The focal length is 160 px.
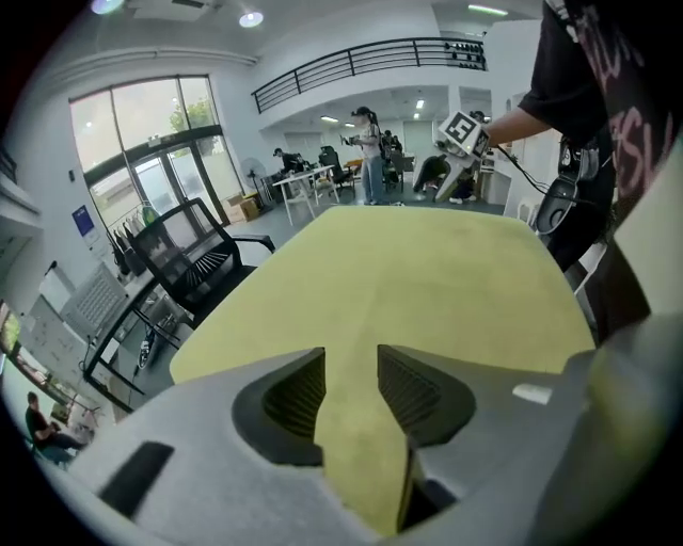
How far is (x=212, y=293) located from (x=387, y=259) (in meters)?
1.015

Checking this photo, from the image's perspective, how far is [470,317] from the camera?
0.640ft

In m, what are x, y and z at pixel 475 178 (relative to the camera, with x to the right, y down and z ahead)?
(2.522, -1.789, 2.439)

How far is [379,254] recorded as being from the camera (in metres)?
0.341

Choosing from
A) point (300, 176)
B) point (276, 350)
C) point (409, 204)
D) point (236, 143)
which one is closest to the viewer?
point (276, 350)

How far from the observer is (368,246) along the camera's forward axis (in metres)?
0.369

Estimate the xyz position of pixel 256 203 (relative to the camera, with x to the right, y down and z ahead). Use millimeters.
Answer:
(-2408, -1767, 3810)

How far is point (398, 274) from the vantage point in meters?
0.287

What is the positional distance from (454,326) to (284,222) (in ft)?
10.158

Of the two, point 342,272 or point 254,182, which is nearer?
point 342,272

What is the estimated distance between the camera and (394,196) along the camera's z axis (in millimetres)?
2863

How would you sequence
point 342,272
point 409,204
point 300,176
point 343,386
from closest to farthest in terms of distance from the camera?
point 343,386, point 342,272, point 300,176, point 409,204

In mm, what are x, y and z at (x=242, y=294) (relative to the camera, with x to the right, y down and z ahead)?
(-224, 55, 311)

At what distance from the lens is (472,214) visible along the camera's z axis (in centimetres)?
40.4

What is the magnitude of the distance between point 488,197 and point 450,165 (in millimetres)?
3038

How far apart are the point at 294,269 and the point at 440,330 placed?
301 millimetres

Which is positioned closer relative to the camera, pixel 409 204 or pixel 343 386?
pixel 343 386

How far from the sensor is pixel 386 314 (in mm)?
230

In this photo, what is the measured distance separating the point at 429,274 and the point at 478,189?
3540mm

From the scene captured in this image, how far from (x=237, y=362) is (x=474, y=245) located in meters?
0.501

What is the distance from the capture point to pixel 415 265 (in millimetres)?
297

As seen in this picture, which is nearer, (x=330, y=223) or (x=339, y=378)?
(x=339, y=378)

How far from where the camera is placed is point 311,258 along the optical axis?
0.369m
